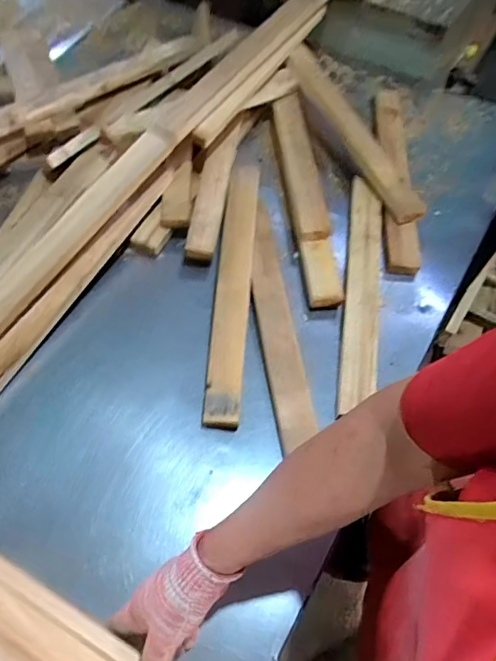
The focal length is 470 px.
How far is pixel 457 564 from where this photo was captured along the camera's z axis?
25.8 cm

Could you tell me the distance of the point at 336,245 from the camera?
88.2 centimetres

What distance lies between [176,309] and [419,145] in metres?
0.67

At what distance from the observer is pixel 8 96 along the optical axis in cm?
107.4

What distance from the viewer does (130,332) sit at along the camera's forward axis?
0.74 metres

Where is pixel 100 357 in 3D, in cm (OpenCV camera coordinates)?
(-22.9, 4.5, 71.0)

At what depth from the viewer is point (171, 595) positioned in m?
0.40

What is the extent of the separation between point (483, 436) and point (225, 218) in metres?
0.70

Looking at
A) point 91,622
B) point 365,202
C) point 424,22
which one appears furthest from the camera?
point 424,22

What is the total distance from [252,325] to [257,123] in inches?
21.34

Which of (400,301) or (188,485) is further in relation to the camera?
(400,301)

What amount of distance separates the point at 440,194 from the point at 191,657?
37.19 inches

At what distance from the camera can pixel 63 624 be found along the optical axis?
1.436 feet

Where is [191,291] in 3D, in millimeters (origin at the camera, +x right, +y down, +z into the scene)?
(-96, -60, 792)

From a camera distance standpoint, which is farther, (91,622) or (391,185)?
(391,185)

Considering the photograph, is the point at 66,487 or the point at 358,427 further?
the point at 66,487

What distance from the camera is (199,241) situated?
33.43 inches

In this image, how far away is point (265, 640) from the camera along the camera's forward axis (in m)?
0.49

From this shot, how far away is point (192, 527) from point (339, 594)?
783mm

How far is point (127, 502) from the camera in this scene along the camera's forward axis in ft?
1.91

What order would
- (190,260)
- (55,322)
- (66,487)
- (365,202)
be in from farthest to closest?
(365,202) > (190,260) > (55,322) > (66,487)

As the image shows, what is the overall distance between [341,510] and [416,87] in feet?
3.78

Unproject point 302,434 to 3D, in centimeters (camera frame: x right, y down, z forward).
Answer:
(7.2, 14.4, 62.5)
